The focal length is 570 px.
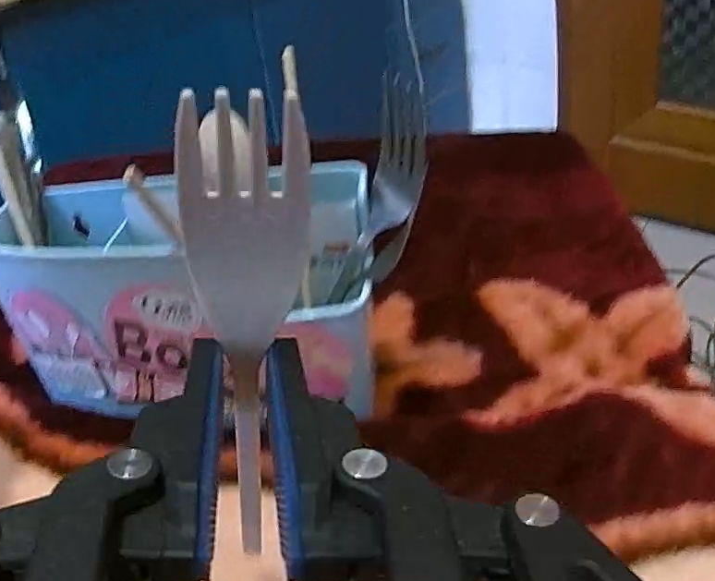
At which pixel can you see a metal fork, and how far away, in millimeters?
[399, 162], 225 millimeters

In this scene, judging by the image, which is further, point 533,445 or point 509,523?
point 533,445

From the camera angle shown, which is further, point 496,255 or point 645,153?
point 645,153

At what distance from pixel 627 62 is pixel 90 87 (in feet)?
3.927

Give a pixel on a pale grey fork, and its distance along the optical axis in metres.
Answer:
(242, 217), 0.135 metres

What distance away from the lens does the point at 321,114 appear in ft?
3.833

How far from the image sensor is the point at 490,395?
0.973 feet

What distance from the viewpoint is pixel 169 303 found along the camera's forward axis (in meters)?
0.228

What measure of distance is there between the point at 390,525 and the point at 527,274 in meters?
0.295

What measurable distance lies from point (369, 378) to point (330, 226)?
0.075 metres

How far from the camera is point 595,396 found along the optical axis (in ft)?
0.871

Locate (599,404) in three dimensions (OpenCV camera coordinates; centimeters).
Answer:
(12.1, 5.8, 26.0)

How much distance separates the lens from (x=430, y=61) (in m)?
1.416

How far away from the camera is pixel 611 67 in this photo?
48.46 inches

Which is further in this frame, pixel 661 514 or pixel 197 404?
pixel 661 514

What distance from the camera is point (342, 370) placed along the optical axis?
253 mm

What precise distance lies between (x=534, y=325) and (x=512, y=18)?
137.0cm

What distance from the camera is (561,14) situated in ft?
4.084

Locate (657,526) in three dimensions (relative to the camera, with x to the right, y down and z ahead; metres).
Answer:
(0.132, 0.103, 0.203)
